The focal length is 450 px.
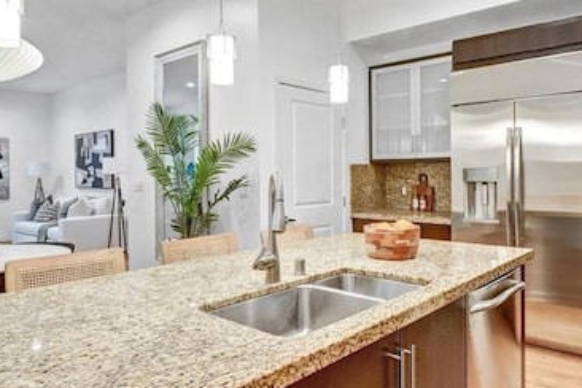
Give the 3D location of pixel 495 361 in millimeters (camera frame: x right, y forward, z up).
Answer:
(797, 1758, -649)

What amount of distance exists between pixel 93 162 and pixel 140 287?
701cm

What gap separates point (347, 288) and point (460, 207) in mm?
2139

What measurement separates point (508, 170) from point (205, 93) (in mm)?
2527

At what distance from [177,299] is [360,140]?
325cm

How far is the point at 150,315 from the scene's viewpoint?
1245mm

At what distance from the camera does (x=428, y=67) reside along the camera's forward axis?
4.05 metres

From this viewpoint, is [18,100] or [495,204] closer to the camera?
[495,204]

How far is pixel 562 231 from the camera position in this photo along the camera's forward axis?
3.05 m

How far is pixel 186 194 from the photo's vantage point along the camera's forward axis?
364cm

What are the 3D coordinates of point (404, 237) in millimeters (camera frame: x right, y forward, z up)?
(479, 1888, -180)

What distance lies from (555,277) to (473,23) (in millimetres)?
2066

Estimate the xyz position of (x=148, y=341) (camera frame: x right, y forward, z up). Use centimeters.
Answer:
(-32, 106, -33)

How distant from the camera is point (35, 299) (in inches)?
56.7

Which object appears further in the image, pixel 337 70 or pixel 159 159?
pixel 159 159

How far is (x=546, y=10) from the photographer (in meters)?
3.27

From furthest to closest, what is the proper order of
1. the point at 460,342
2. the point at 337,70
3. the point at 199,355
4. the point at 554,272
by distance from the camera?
1. the point at 554,272
2. the point at 337,70
3. the point at 460,342
4. the point at 199,355

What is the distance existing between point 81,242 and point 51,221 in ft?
5.21

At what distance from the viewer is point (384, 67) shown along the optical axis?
14.3 feet

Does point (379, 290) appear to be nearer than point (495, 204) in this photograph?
Yes

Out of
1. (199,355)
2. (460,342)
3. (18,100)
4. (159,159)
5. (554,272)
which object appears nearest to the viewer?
(199,355)

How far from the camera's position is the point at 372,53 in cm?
444

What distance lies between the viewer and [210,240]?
2.31m
